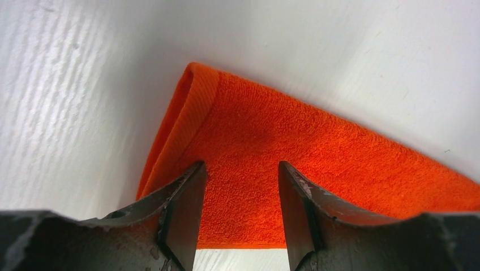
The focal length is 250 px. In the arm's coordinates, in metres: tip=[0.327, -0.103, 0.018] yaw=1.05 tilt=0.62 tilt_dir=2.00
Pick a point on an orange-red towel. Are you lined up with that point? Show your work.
Orange-red towel: at (237, 126)
Going straight down, the gripper lands at: (234, 159)
Error right in the picture ≈ 0.000 m
Error up in the picture ≈ 0.023 m
Picture right, in the arm's axes = (cos(yaw), sin(yaw)) = (cos(1.05), sin(1.05)) = (0.498, 0.867)
Picture up, in the arm's axes = (-sin(yaw), cos(yaw)) = (-0.867, 0.498)
Move = error right × picture right + error up × picture up = 0.000 × (0.498, 0.867) + 0.023 × (-0.867, 0.498) = (-0.020, 0.011) m
Goal = tip + move = (0.327, -0.103) + (-0.020, 0.011) = (0.307, -0.092) m
Distance to move = √((-0.020)² + 0.011²) = 0.023 m
Lined up (within 0.02 m)? 0.023 ≥ 0.02, so no
